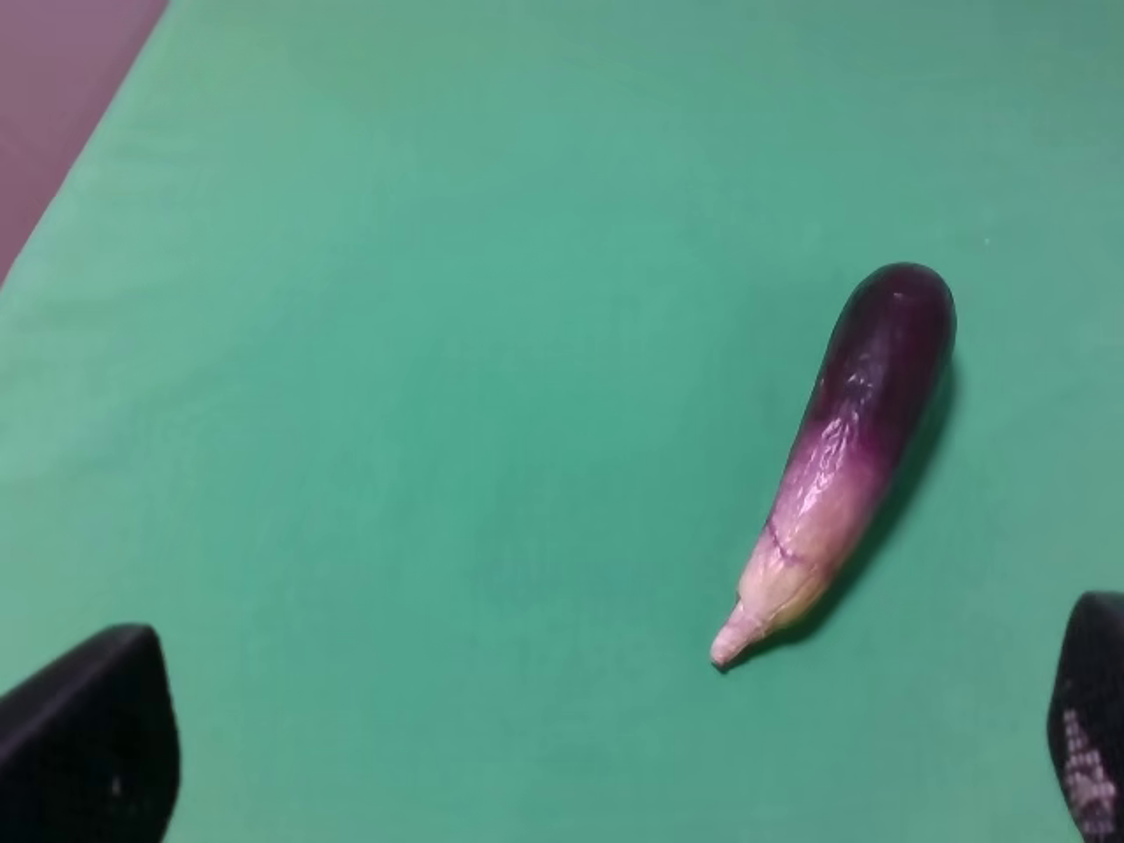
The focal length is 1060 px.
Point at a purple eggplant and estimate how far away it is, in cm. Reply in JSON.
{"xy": [847, 448], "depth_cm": 35.7}
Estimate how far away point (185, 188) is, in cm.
44.2
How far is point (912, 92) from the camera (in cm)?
49.7
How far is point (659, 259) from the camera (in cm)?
43.8
